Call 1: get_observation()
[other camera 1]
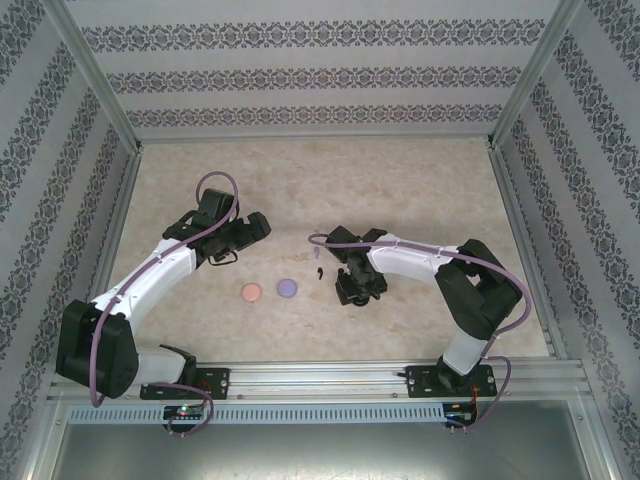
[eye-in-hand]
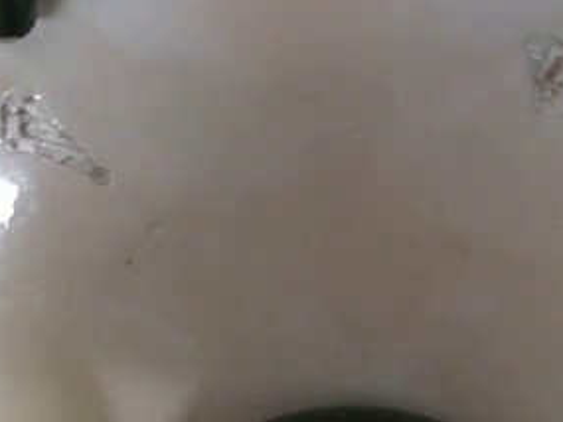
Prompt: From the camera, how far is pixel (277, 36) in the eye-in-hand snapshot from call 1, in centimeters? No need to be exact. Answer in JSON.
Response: {"estimate_cm": 7}

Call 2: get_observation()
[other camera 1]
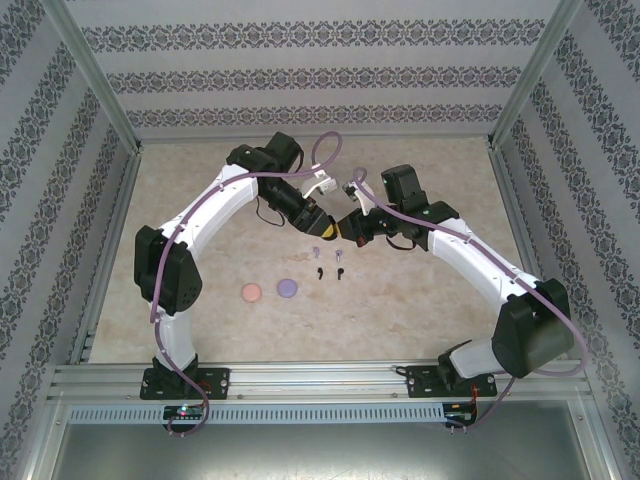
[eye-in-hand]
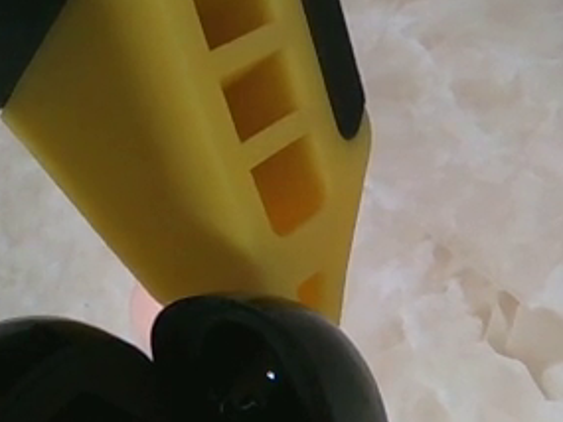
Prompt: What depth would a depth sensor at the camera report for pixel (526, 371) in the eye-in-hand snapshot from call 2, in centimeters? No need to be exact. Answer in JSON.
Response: {"estimate_cm": 28}

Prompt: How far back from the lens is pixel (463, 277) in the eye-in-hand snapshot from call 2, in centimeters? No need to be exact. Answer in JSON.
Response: {"estimate_cm": 31}

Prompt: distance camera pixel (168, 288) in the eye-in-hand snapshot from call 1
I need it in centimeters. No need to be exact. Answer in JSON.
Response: {"estimate_cm": 8}

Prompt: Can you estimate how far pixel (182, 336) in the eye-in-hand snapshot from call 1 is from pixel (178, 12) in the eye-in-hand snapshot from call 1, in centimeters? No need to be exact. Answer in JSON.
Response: {"estimate_cm": 3}

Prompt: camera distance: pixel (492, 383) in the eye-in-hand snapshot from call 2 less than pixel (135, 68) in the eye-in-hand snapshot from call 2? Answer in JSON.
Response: {"estimate": false}

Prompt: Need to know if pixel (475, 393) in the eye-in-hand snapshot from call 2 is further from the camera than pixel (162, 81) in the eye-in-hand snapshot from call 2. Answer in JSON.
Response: {"estimate": true}

